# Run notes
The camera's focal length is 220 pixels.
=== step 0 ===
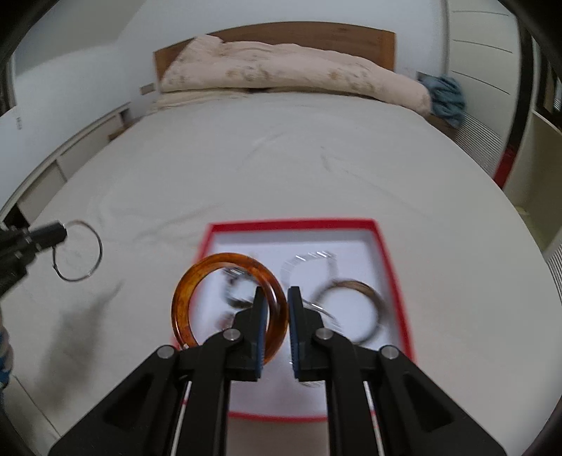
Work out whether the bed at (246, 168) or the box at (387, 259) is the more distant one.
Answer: the bed
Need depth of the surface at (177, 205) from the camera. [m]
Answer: ~0.355 m
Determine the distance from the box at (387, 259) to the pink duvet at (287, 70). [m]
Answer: ~1.122 m
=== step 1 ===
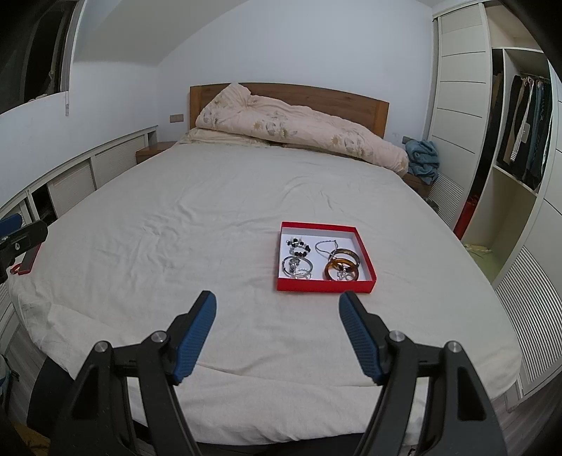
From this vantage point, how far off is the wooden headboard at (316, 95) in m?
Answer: ~1.563 m
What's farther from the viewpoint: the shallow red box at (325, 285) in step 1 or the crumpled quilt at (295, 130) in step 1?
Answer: the crumpled quilt
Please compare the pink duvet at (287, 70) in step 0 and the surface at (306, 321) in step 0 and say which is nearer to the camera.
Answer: the surface at (306, 321) in step 0
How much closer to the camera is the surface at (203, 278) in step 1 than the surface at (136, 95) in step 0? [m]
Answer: 0.935 m
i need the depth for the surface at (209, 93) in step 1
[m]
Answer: ~1.620 m
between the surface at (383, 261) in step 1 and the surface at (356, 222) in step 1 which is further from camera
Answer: the surface at (356, 222) in step 1
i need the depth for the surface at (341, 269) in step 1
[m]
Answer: ~0.476 m
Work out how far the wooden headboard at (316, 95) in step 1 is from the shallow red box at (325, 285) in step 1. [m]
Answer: ~1.770 m
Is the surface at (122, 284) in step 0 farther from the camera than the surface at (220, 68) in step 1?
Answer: no
